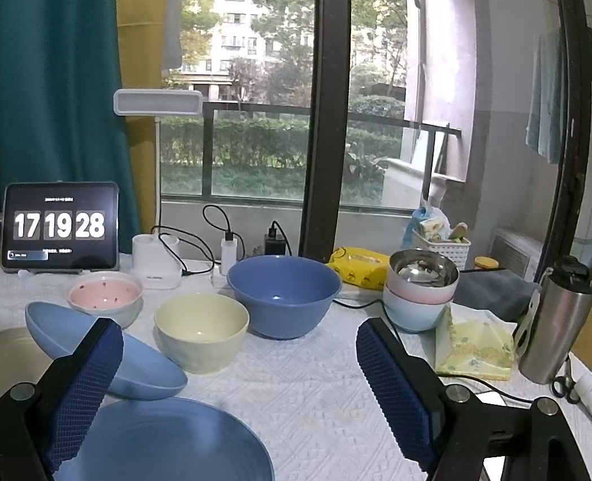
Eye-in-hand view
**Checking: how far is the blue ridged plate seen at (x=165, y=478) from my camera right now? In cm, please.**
24.1 cm

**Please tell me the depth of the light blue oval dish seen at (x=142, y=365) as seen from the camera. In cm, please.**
36.8 cm

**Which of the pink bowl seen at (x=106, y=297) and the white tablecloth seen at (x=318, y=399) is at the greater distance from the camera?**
the pink bowl

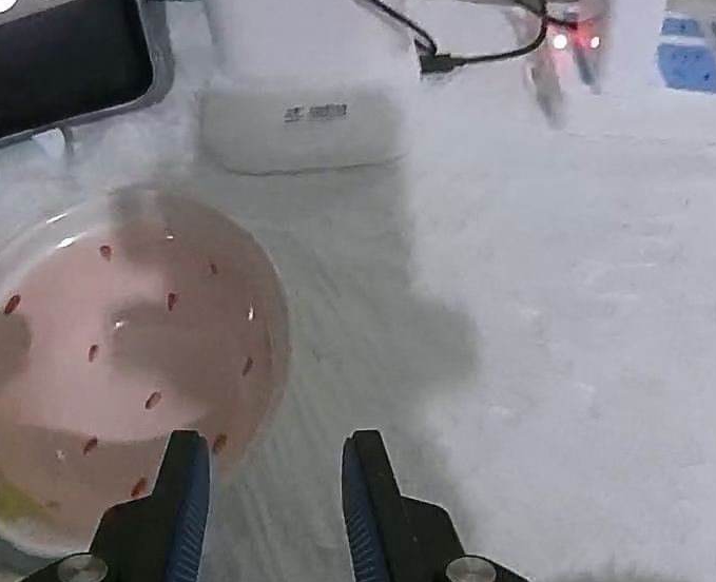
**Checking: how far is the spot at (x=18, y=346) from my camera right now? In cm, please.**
20.8 cm

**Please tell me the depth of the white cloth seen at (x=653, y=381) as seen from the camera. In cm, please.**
21.9 cm

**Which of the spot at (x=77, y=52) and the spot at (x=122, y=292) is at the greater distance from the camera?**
the spot at (x=77, y=52)

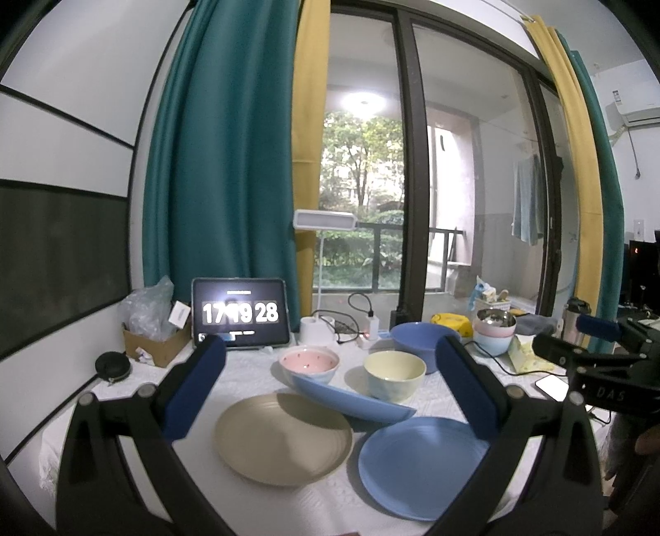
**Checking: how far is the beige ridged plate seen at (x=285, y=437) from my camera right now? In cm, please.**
30.3 cm

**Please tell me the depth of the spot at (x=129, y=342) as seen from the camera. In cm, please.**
40.4 cm

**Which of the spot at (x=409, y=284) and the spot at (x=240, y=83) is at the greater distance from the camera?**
the spot at (x=409, y=284)

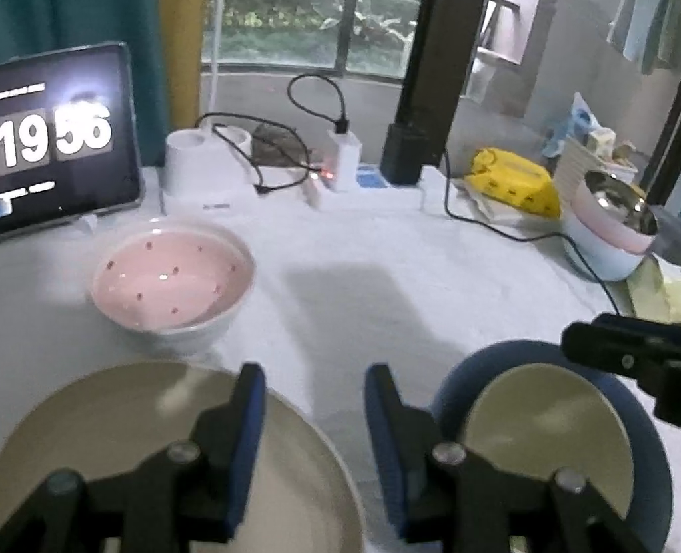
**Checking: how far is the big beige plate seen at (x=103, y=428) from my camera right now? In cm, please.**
19.7 cm

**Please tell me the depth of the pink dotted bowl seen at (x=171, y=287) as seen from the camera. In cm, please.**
30.8 cm

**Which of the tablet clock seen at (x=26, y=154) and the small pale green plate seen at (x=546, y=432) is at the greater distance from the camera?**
the tablet clock

